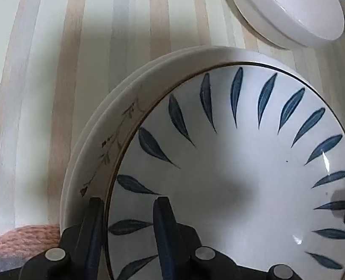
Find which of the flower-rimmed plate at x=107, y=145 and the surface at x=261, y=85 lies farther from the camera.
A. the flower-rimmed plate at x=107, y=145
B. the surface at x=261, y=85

B.

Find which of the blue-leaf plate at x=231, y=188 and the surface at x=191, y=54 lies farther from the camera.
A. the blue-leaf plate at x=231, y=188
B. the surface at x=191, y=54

A.

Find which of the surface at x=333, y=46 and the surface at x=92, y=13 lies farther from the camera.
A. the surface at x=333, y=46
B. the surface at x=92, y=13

A.

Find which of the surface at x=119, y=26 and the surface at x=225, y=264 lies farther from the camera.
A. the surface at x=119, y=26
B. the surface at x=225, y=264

A.

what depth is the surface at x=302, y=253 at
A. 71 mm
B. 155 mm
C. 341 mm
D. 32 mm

B.

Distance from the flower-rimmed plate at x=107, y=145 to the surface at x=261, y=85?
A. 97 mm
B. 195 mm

A.

